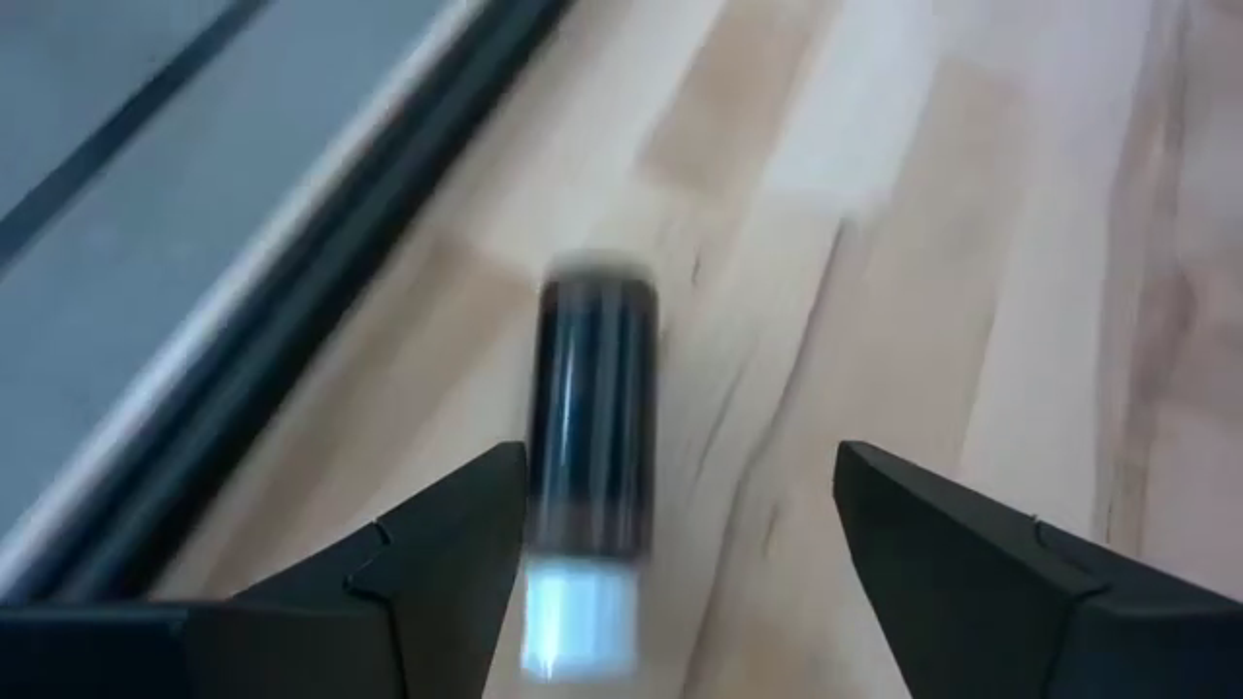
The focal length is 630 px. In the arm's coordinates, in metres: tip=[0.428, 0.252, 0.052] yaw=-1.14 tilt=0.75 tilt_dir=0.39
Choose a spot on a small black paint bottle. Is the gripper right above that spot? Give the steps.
Small black paint bottle: at (587, 437)
Going straight down, the gripper lands at: (663, 508)
Error right in the picture ≈ -0.018 m
Error up in the picture ≈ 0.014 m
Picture right, in the arm's axes = (cos(yaw), sin(yaw)) = (cos(-1.14), sin(-1.14)) = (0.418, -0.909)
Picture up, in the arm's axes = (-sin(yaw), cos(yaw)) = (0.909, 0.418)
Move = error right × picture right + error up × picture up = -0.018 × (0.418, -0.909) + 0.014 × (0.909, 0.418) = (0.005, 0.022) m
Goal = tip + move = (0.428, 0.252) + (0.005, 0.022) = (0.433, 0.274) m
Length of the move = √(0.005² + 0.022²) = 0.023 m
Lined up (within 0.02 m)? 0.023 ≥ 0.02, so no
